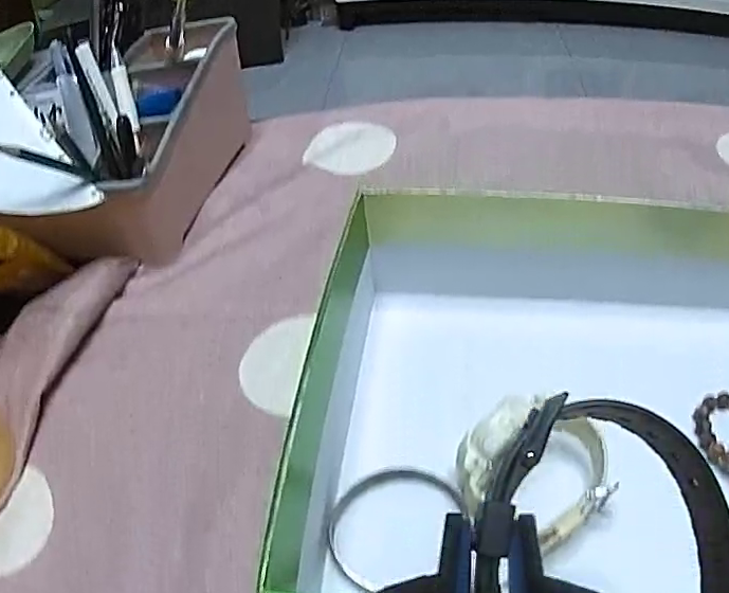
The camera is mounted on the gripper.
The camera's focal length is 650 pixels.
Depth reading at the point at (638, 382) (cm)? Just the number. 30.2
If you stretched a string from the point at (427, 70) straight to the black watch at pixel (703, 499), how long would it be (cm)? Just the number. 155.1
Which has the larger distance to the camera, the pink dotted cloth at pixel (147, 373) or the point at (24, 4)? point at (24, 4)
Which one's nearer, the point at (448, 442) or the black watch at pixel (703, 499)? black watch at pixel (703, 499)
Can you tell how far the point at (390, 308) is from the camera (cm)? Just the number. 35.6
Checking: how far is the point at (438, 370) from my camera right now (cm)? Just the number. 32.4
